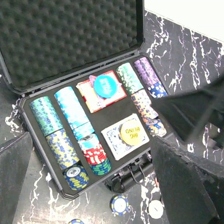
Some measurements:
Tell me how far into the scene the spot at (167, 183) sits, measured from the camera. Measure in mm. 119 mm from the camera.
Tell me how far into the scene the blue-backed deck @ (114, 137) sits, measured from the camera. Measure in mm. 408 mm from the camera.
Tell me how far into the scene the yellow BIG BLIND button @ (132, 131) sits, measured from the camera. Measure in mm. 411 mm from the camera.
